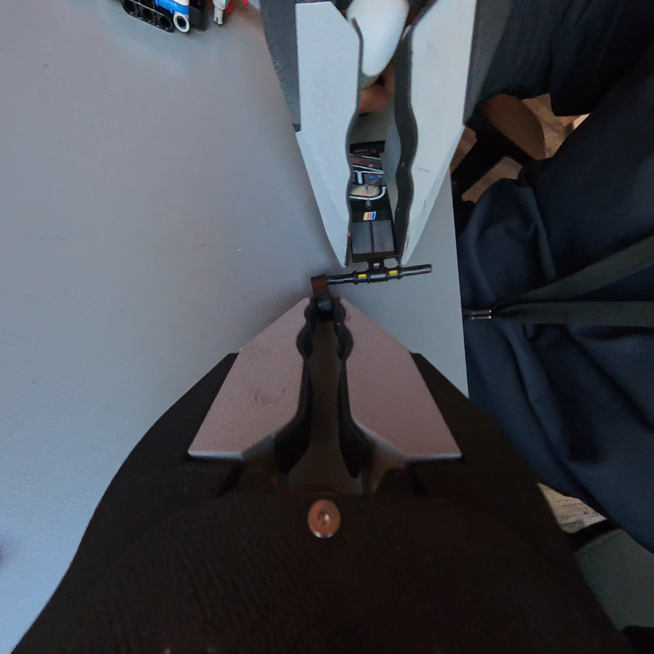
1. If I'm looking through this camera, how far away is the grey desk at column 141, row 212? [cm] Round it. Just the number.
13
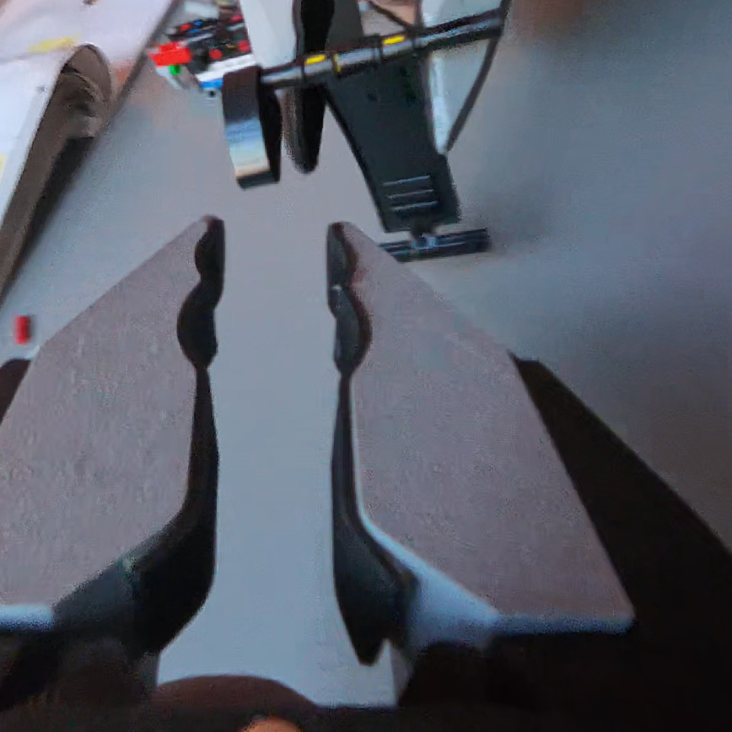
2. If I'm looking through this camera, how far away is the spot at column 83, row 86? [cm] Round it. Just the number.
34
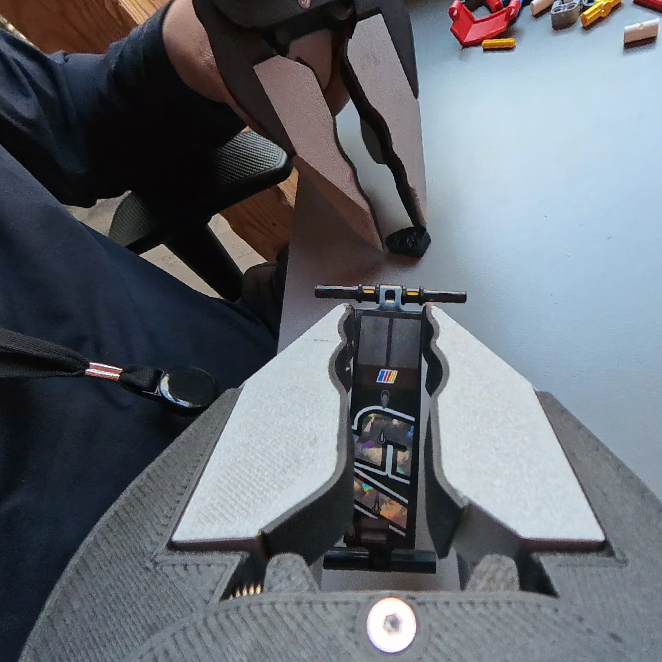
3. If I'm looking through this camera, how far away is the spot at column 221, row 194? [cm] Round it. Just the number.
40
